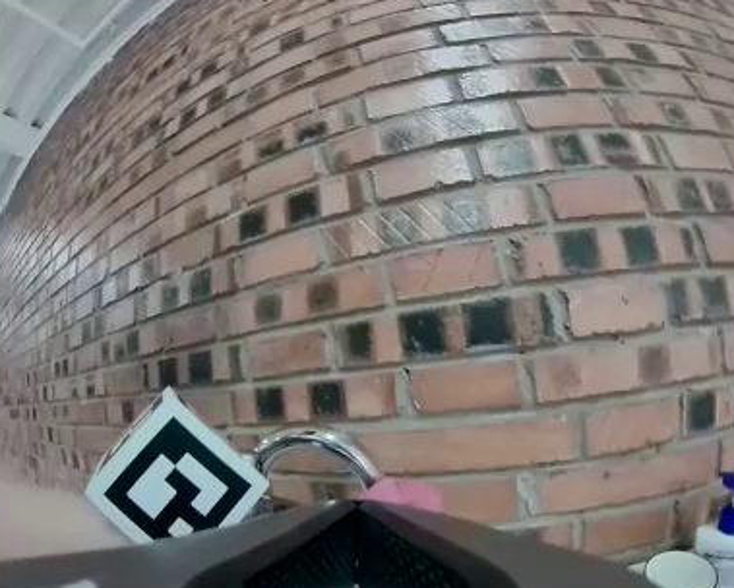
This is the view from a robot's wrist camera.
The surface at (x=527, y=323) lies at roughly 27.4 centimeters from the camera.
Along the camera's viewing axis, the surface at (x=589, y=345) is 25.2 centimeters out.
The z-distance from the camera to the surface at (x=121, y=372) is 43.6 centimeters.
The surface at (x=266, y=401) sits 33.7 centimeters from the camera.
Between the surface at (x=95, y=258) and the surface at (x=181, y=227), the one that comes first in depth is the surface at (x=181, y=227).
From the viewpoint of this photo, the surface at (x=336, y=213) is 35.8 centimeters away.
